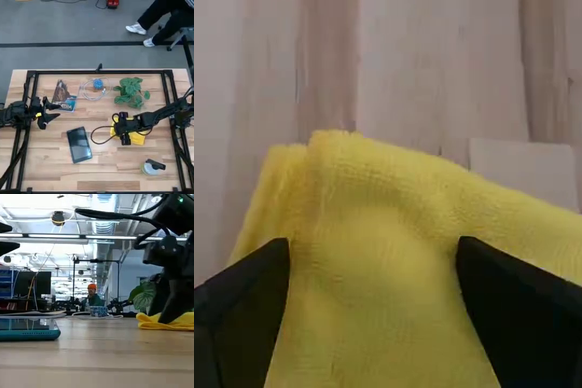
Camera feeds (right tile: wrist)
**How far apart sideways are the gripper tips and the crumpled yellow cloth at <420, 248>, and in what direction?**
1.4cm to the right

